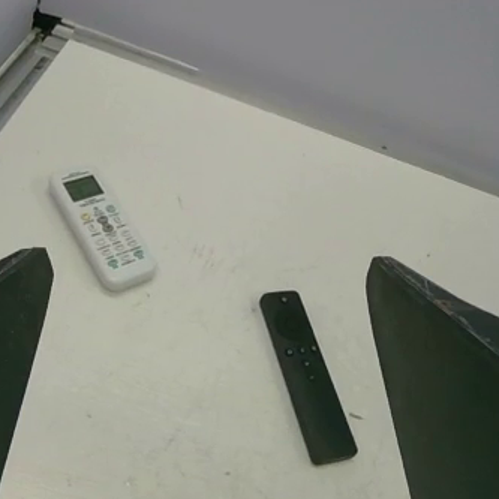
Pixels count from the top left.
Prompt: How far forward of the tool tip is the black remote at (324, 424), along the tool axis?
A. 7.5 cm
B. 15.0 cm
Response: A

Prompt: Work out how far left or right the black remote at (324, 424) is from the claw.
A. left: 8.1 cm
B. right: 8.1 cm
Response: B

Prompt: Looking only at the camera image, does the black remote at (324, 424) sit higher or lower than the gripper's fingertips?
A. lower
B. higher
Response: A

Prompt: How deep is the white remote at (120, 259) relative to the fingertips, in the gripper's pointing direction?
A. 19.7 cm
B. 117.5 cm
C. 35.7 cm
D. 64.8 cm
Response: A

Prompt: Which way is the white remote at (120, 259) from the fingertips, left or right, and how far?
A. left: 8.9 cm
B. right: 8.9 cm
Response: A

